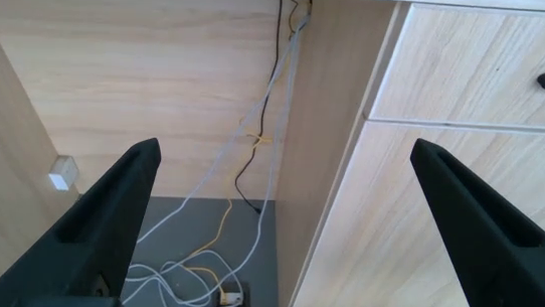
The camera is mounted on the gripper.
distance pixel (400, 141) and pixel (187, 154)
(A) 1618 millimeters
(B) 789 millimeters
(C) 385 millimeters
(B)
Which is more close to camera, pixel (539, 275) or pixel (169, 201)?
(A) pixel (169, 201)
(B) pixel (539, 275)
(B)
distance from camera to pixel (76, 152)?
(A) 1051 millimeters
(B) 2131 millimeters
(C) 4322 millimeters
(A)
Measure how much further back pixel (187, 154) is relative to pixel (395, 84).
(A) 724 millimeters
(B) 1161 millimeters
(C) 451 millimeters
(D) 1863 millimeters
(A)
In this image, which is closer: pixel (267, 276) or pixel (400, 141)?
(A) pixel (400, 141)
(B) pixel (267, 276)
(A)
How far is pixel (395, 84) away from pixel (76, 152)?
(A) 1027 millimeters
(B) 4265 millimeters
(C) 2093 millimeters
(A)
